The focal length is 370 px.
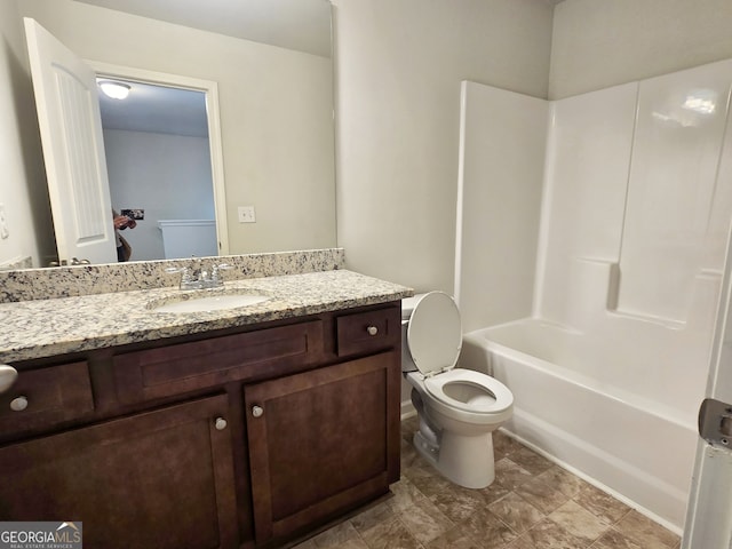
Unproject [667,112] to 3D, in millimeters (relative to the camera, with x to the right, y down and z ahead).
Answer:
(1565, -841, 1936)

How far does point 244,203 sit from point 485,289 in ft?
5.09

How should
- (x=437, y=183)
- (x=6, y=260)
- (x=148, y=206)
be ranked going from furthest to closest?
(x=437, y=183)
(x=148, y=206)
(x=6, y=260)

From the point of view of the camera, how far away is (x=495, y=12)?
2.15 metres

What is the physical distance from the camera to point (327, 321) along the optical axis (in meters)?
1.27

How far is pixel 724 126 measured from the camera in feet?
5.78

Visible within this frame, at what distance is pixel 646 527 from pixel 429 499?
83cm

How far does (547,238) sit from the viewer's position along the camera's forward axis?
8.39ft

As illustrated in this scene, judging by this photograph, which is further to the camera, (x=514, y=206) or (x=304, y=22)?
(x=514, y=206)

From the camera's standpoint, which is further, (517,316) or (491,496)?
(517,316)

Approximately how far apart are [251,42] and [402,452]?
6.68ft

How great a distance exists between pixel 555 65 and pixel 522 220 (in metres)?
1.03

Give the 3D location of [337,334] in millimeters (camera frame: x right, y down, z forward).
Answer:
(-97, 207, 1287)

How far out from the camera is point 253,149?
1.64 m

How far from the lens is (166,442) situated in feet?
3.43

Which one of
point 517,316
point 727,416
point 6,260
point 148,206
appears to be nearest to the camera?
point 727,416

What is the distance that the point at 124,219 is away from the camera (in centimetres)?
142

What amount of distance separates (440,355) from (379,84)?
4.51 ft

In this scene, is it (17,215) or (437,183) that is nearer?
(17,215)

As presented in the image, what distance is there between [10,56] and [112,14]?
0.35 m

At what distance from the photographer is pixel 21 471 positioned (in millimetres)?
884

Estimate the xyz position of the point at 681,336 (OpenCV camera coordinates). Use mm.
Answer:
(1645, 325, 1945)

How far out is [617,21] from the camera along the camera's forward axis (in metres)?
2.11
